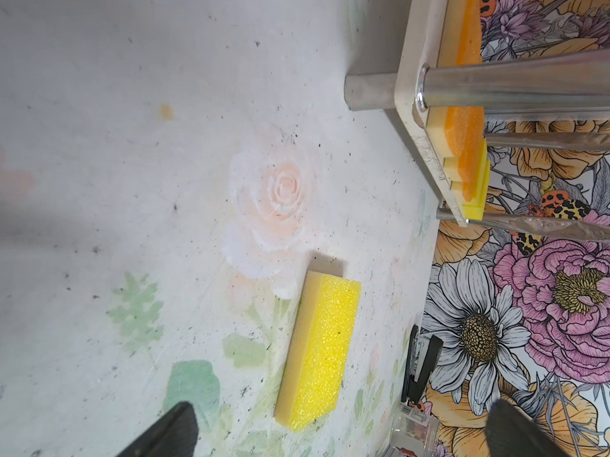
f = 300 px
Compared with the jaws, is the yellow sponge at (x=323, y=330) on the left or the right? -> Left!
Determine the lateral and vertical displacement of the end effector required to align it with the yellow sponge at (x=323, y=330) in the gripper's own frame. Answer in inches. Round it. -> You'd move 1 in to the left and 3 in down.
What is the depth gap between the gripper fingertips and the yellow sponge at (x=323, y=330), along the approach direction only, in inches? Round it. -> Looks like 5 in.
